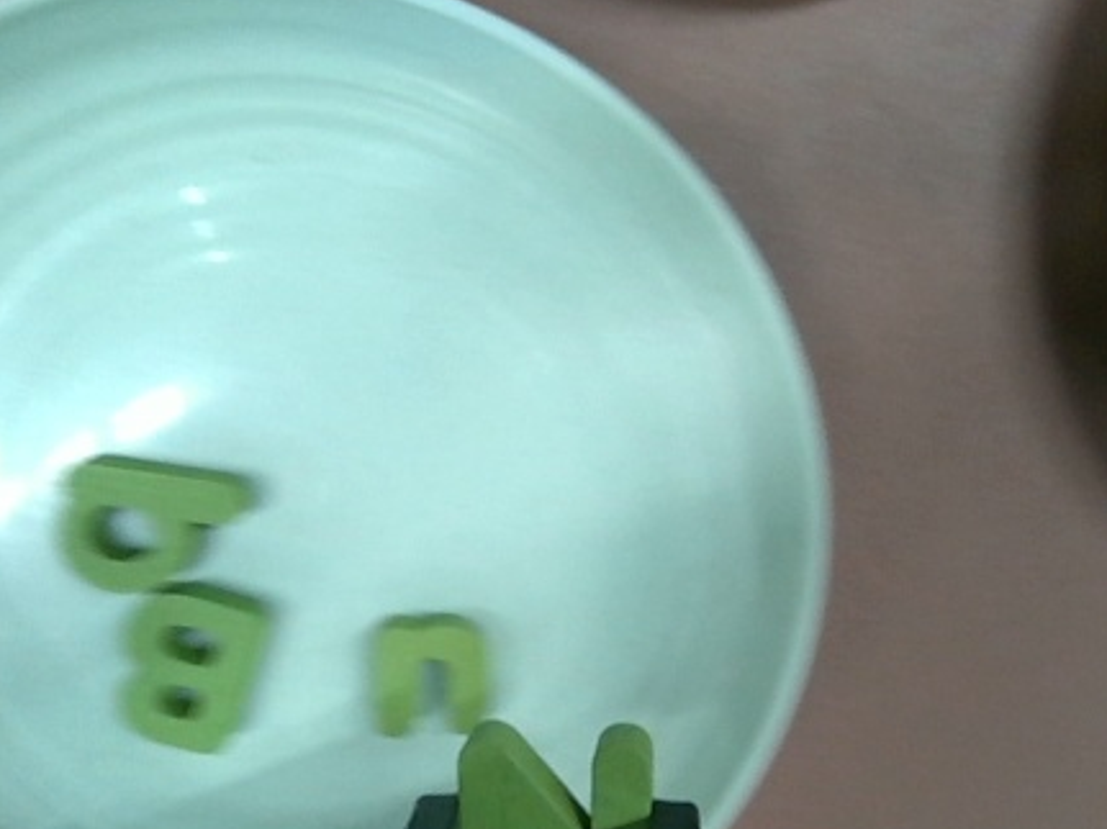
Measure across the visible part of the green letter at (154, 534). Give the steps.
Real size ≈ 2.4 cm
Edge pixels: (147, 588), (165, 466)
Size in the image = √((165 − 147)² + (588 − 466)²) = 123 px
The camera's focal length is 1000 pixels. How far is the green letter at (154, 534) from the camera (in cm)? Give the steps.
Distance from the camera = focal length × real size / size in the image = 1000 × 2.4 / 123 = 19.5 cm
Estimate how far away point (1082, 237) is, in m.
0.22
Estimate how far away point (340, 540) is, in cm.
20.0
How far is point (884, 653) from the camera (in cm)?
23.0
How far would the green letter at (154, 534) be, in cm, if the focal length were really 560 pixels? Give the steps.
Distance from the camera = focal length × real size / size in the image = 560 × 2.4 / 123 = 10.9 cm
